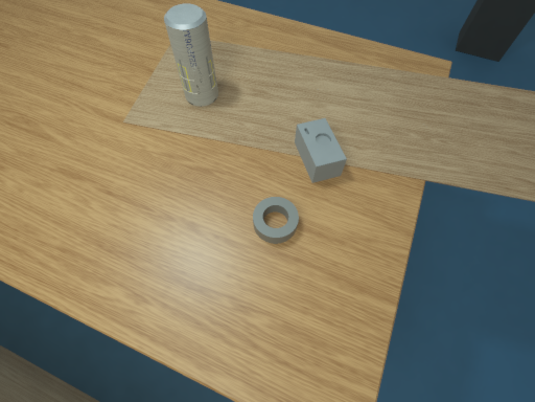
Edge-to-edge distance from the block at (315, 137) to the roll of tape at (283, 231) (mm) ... 51 millimetres
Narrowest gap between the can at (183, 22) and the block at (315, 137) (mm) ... 147 millimetres
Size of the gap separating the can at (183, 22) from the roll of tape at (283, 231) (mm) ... 198 millimetres
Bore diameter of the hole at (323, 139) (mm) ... 21 millimetres
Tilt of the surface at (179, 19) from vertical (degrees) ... 89 degrees
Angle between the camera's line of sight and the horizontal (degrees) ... 61 degrees
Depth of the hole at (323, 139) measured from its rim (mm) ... 5 millimetres
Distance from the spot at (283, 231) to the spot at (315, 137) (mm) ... 137 millimetres
